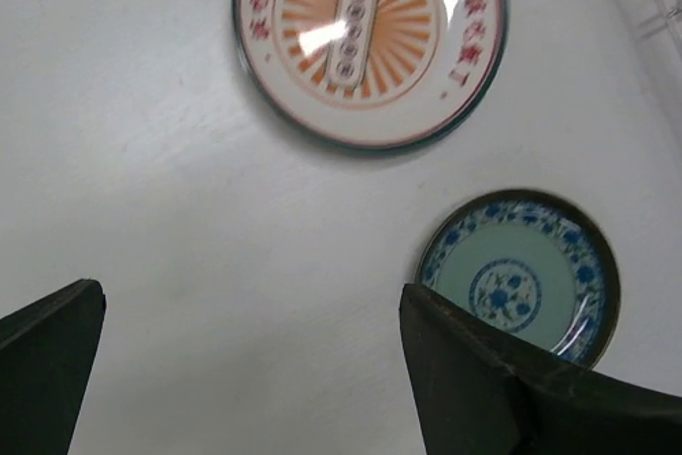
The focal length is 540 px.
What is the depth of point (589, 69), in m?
0.38
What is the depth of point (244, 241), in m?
0.37
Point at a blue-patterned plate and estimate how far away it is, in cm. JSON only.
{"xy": [519, 256], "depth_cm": 38.0}
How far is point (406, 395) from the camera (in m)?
0.38
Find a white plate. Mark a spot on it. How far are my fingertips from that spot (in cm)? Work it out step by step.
Where the fingertips would meet: at (248, 294), depth ~ 14.9 cm
White plate: at (370, 2), depth ~ 35.1 cm
Forward = object depth - fingertip depth = 35.1 - 14.9 = 20.2 cm
Right of the fingertips ~ 7.3 cm
Down from the fingertips ~ -16.9 cm
Straight-line distance = sqrt(forward**2 + right**2 + down**2) = sqrt(20.2**2 + 7.3**2 + (-16.9)**2) = 27.3 cm
